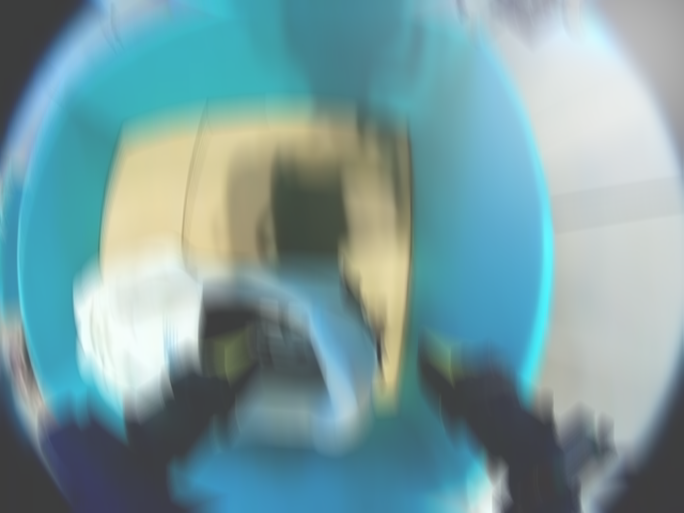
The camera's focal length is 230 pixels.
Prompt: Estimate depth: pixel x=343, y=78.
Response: About 13.8 cm

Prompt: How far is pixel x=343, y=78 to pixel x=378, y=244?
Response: About 14.7 cm

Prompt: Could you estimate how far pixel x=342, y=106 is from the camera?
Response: About 17.8 cm

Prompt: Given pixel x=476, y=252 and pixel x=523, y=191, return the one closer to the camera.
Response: Pixel x=523, y=191

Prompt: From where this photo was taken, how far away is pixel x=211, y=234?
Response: About 17.8 cm

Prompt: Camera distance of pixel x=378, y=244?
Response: About 19.5 cm

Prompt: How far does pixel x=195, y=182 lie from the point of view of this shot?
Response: About 17.5 cm

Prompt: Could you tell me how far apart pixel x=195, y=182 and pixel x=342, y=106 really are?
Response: About 15.8 cm

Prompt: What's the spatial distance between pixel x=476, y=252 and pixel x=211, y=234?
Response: About 20.4 cm

